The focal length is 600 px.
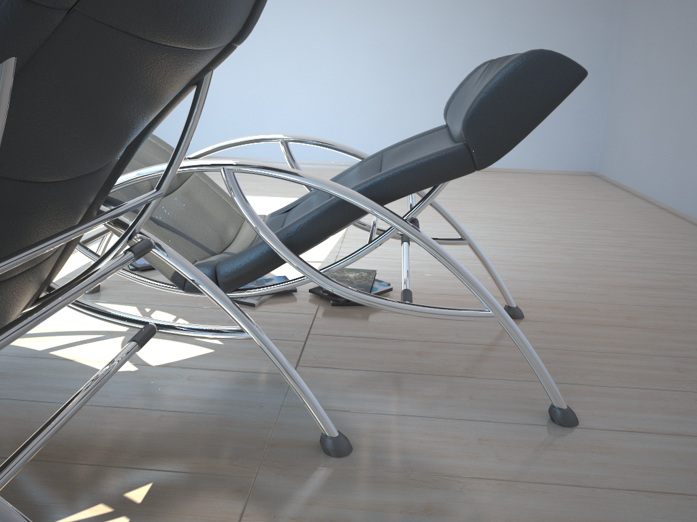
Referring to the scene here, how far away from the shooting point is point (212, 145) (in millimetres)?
2264

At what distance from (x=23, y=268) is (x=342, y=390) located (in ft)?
3.30

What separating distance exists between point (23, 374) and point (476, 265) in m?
2.04

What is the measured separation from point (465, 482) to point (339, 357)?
0.69 meters

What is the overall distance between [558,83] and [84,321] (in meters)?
1.77

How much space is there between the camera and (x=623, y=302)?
2558 mm

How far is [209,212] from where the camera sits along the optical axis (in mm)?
2091

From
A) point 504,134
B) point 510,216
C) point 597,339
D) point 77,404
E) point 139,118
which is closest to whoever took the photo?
point 139,118

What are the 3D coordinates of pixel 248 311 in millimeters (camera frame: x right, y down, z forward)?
(-385, 196, 2329)

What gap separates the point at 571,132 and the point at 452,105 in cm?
453

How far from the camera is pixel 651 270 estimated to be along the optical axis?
9.91ft

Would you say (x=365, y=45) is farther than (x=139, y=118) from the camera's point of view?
Yes

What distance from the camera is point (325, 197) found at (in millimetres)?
2067

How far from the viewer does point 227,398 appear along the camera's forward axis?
1.70m

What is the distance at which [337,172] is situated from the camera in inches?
229

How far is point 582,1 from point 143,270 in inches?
196

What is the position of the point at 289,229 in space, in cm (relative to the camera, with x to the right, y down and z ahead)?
(-16, -8, 160)

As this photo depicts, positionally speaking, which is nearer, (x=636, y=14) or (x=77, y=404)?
(x=77, y=404)

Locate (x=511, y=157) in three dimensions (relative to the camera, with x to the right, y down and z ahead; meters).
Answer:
(1.67, -1.06, 6.18)

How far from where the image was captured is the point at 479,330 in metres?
2.22

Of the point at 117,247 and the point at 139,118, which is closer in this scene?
the point at 139,118

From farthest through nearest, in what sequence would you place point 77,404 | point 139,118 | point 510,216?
point 510,216 > point 77,404 > point 139,118

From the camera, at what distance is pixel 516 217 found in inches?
162
